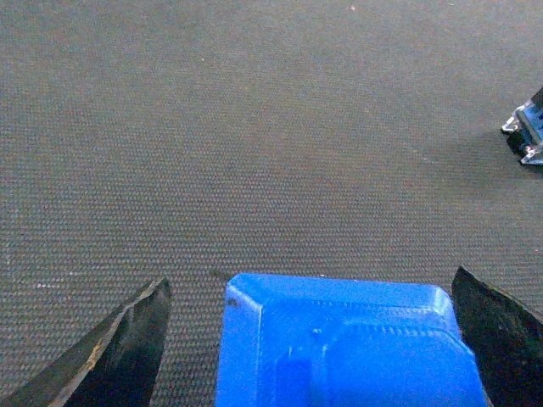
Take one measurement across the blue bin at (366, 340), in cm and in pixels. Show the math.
True span ≈ 4.9 cm
Edge pixels: (221, 340), (461, 340)
Span in the image = 461 − 221 = 240 px
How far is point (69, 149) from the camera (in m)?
0.156
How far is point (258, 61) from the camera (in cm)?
21.6
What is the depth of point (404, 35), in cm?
26.8
